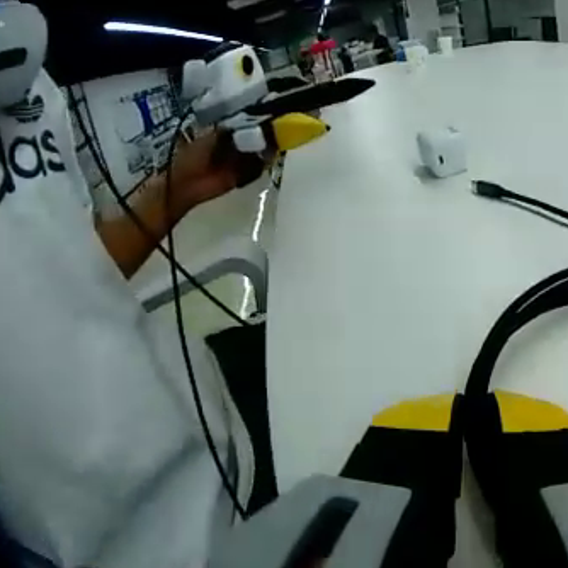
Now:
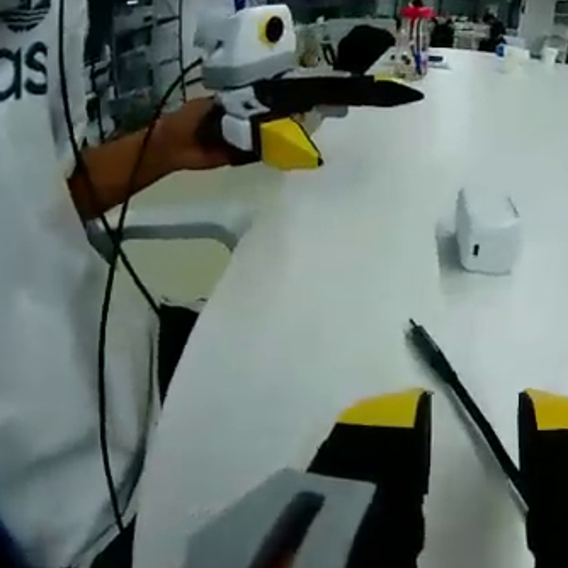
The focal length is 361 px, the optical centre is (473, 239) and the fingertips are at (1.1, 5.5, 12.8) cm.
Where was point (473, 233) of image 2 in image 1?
[435, 149]
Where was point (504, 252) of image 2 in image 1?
[459, 155]
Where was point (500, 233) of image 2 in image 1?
[451, 142]
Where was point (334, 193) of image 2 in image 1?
[326, 182]
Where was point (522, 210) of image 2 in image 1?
[460, 129]
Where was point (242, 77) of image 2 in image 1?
[233, 107]
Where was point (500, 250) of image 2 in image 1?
[456, 153]
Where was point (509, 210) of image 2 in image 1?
[450, 131]
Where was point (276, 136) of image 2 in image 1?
[287, 124]
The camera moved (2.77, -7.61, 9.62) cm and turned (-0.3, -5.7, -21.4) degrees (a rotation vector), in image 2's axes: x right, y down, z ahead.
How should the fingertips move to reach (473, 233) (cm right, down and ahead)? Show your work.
Same point in image 1: (435, 149)
Lens distortion: small
Without the rotation = (435, 149) rotated by (0.3, 5.7, 21.4) degrees = (506, 146)
Shift in y = 146 - 233 = -87 px
Pixels from centre = 146 - 239 = -93 px
Depth = (focal length * move down - pixels from centre * move ahead) / shift = (361 * (-7.61) - (-93) * 9.62) / (-87) = (-2747.21 - (-894.66)) / (-87) = -1852.55 / (-87) = 21.3 cm
Right of the camera = (x - centre x) * depth / focal length = (473 - 473) * 21.3 / 361 = 0.0 cm
Down from the camera = (y - centre y) * depth / focal length = (233 - 239) * 21.3 / 361 = -0.4 cm
From the fingertips = (right, down, depth) - fingertips = (0.0, -0.4, 21.3) - (1.1, 5.5, 12.8) = (-1.1, -5.9, 8.5) cm
Is that point where the fingertips would close? no
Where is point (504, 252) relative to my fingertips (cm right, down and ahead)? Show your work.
Same point in image 1: (459, 155)
Lens distortion: small
Without the rotation = (459, 155) rotated by (0.3, 5.7, 21.4) degrees = (526, 160)
Shift in y = 160 - 252 = -92 px
Pixels from centre = 160 - 239 = -79 px
Depth = (focal length * move down - pixels from centre * move ahead) / shift = (361 * (-7.61) - (-79) * 9.62) / (-92) = (-2747.21 - (-759.98)) / (-92) = -1987.23 / (-92) = 21.6 cm
Right of the camera = (x - centre x) * depth / focal length = (504 - 473) * 21.6 / 361 = 1.9 cm
Down from the camera = (y - centre y) * depth / focal length = (252 - 239) * 21.6 / 361 = 0.8 cm
From the fingertips = (right, down, depth) - fingertips = (1.9, 0.8, 21.6) - (1.1, 5.5, 12.8) = (0.8, -4.7, 8.8) cm
Is that point where the fingertips would close? no
